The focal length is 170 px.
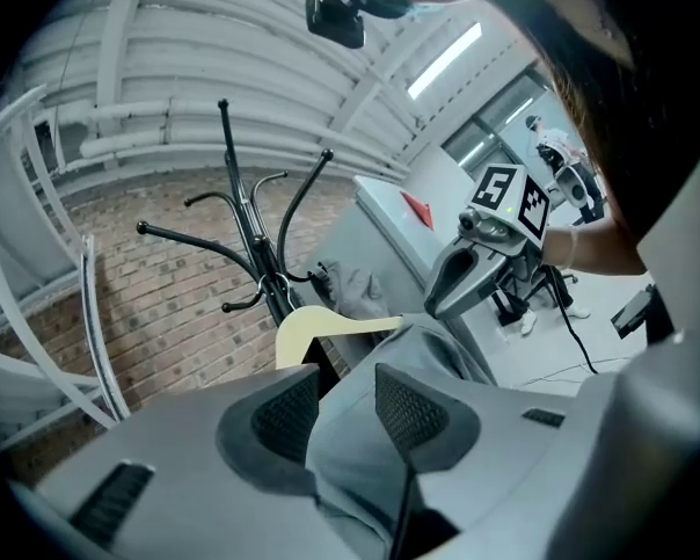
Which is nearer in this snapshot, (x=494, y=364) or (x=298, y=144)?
(x=494, y=364)

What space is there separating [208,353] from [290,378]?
68.9cm

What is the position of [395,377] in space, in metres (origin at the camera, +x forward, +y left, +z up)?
(0.092, -0.027, -0.056)

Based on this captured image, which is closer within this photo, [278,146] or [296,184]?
[278,146]

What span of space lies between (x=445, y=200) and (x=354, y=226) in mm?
3062

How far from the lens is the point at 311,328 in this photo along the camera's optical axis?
225 millimetres

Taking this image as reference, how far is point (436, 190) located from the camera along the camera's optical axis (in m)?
2.774

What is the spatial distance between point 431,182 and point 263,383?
3594 mm

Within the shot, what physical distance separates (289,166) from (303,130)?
14.06 inches

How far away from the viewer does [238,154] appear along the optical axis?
36.10 inches

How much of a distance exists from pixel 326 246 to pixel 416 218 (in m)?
0.322

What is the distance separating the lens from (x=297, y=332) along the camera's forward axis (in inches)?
8.49

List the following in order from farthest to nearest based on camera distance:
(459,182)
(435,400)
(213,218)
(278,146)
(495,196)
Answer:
1. (459,182)
2. (278,146)
3. (213,218)
4. (495,196)
5. (435,400)

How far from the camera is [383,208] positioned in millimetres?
424

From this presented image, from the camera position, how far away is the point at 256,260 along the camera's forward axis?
0.291m

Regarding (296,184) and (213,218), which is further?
(296,184)

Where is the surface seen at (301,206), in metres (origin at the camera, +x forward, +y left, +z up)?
(1.243, 0.364, 0.557)

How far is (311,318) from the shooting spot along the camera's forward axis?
23.3 centimetres

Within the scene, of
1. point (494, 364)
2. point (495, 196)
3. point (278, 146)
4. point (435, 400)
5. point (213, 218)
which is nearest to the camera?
point (435, 400)

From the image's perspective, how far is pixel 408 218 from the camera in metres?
0.498

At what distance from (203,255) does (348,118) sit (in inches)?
71.89

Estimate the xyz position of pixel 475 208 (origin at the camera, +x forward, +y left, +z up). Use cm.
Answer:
(18.5, -15.9, 9.0)

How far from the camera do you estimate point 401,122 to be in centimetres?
205.0
